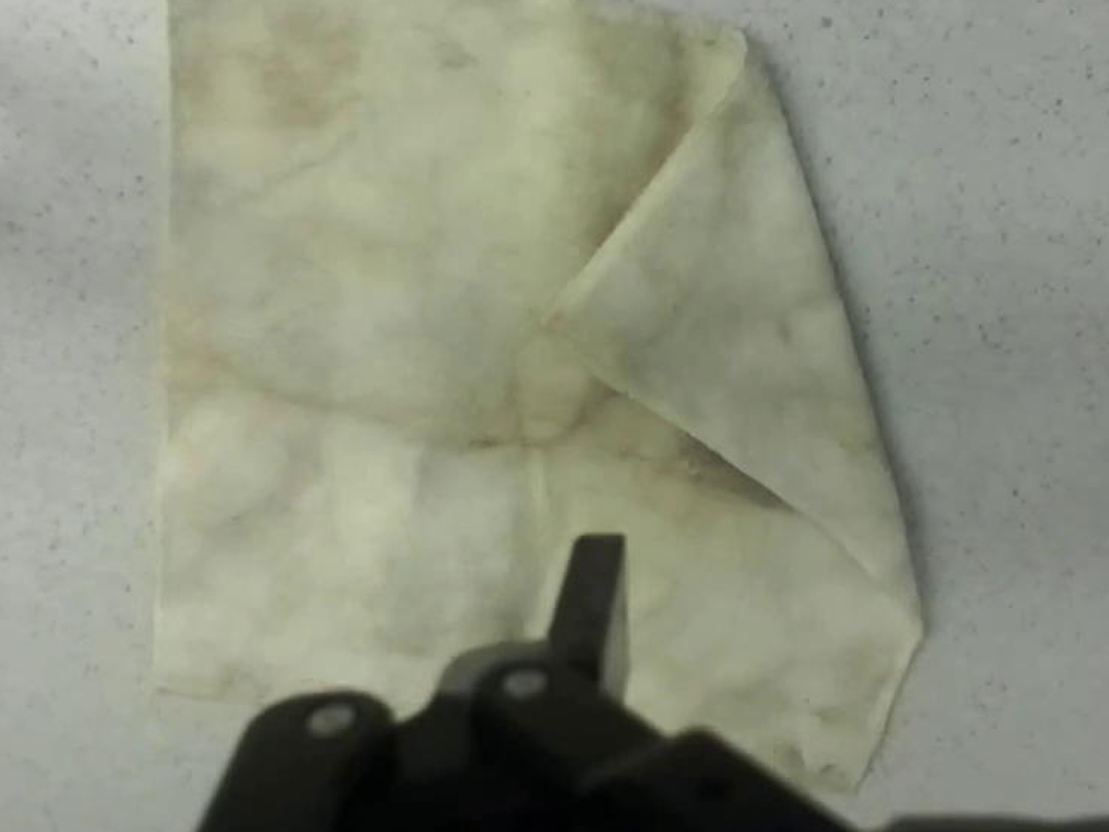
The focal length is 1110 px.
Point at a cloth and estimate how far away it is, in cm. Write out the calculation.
Position in the image: (382, 260)
Edge pixels: (160, 297), (875, 412)
Size in the image = √((875 - 160)² + (412 - 297)²) = 724 px
Actual size ≈ 23.9 cm
Depth = focal length · actual size / size in the image = 1110 · 23.9 / 724 = 36.6 cm
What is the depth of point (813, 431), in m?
0.382
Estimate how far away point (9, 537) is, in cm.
40.2
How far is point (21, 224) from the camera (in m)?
0.351
